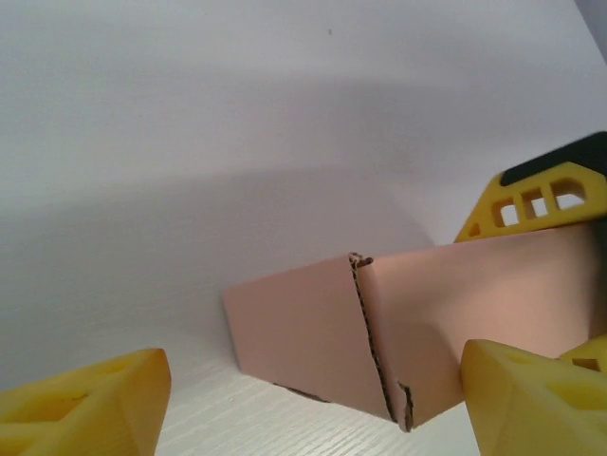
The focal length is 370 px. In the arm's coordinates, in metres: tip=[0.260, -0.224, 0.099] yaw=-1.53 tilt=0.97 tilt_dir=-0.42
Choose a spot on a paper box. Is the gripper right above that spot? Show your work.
Paper box: pixel (303, 332)
Spot straight below the gripper: (203, 368)
Gap right in the picture ~ 0.009 m
Gap up in the picture ~ 0.010 m
Picture right, in the arm's axes = (cos(yaw), sin(yaw)) = (cos(-1.53), sin(-1.53)) = (0.041, -0.999)
Picture up, in the arm's axes = (-sin(yaw), cos(yaw)) = (0.999, 0.041)
Move = gap right * picture right + gap up * picture up = 0.009 * (0.041, -0.999) + 0.010 * (0.999, 0.041) = (0.010, -0.009) m
Goal = tip + move = (0.260, -0.224) + (0.010, -0.009) = (0.270, -0.233) m
Distance to move = sqrt(0.010**2 + (-0.009)**2) = 0.013 m
Lined up (within 0.02 m)? 0.013 < 0.02, so yes
